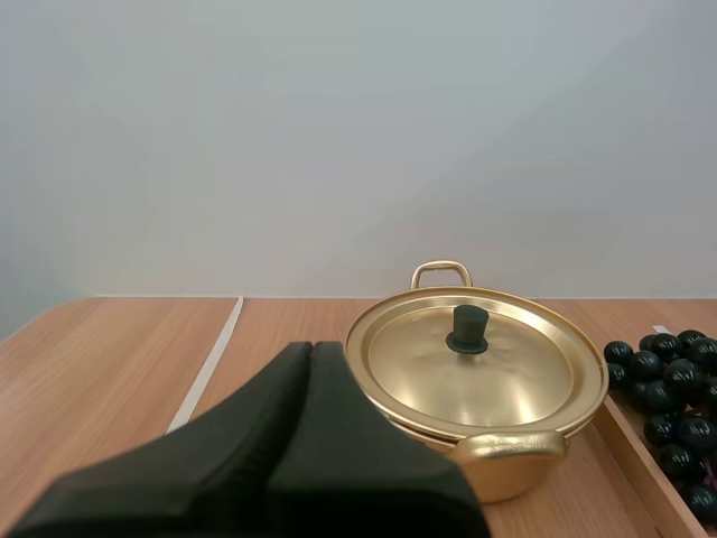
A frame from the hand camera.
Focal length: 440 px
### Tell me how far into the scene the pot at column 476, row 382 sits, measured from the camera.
10.4 inches

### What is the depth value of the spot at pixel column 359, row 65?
16.3 inches

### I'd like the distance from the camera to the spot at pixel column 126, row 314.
19.1 inches

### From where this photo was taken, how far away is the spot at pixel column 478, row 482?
9.7 inches

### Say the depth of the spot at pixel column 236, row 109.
17.1 inches

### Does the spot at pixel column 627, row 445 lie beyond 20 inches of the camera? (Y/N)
N

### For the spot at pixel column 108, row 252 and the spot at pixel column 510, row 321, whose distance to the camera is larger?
The spot at pixel column 108, row 252

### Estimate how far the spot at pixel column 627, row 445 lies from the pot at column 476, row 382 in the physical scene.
4.7 inches

